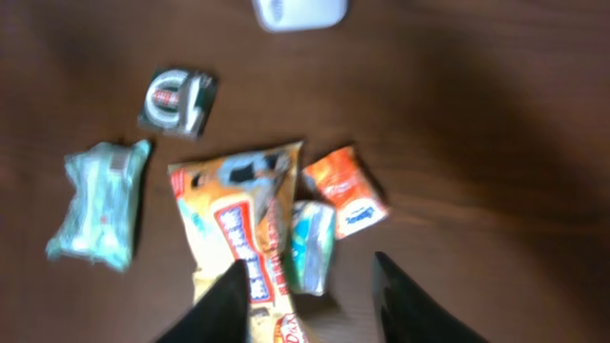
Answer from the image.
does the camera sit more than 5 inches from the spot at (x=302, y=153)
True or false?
True.
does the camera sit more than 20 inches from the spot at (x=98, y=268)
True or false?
False.
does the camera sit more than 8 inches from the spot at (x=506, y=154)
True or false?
True.
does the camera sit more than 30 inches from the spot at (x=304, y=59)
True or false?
False.
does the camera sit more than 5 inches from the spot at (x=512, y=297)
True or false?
True.
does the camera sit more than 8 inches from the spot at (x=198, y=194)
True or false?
True.
